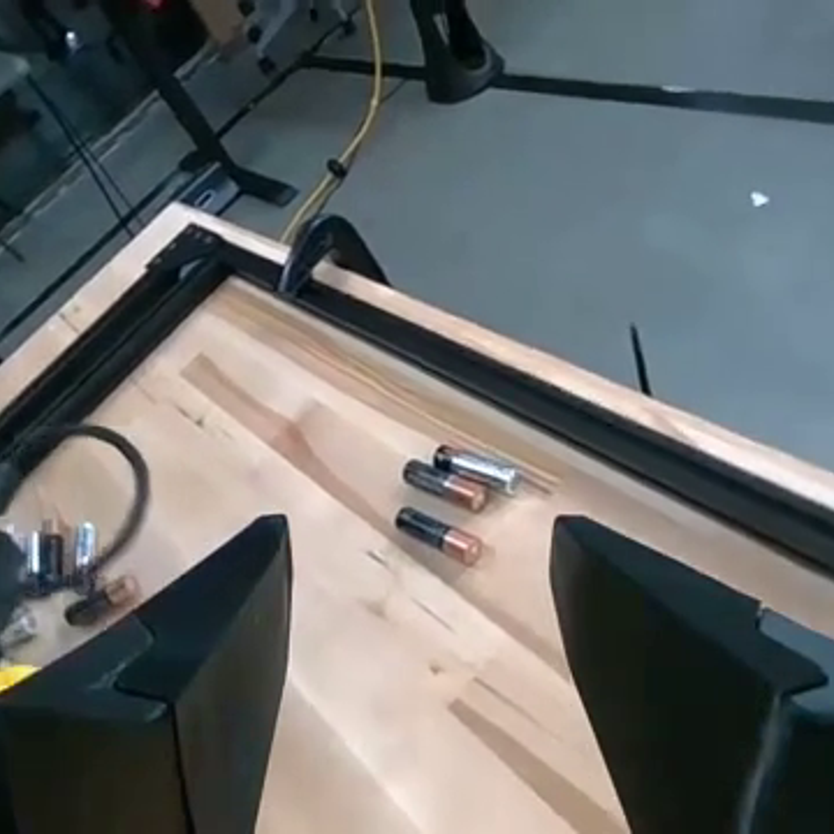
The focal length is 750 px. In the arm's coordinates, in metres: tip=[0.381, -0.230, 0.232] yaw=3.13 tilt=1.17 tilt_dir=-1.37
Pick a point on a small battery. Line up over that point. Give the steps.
Small battery: pixel (457, 462)
Where the gripper would land: below the image
Error right in the image: about -0.059 m
Error up in the image: about 0.199 m
Image right, in the arm's axes = (cos(yaw), sin(yaw)) = (cos(3.13), sin(3.13)) = (-1.000, 0.012)
Image up, in the arm's axes = (-sin(yaw), cos(yaw)) = (-0.012, -1.000)
Move = error right * image right + error up * image up = -0.059 * (-1.000, 0.012) + 0.199 * (-0.012, -1.000) = (0.057, -0.200) m
Target = tip + move = (0.381, -0.230) + (0.057, -0.200) = (0.438, -0.430) m
Length of the move = sqrt(0.057^2 + (-0.200)^2) = 0.208 m
Lined up before the move (within 0.02 m)? 0.208 >= 0.02, so no
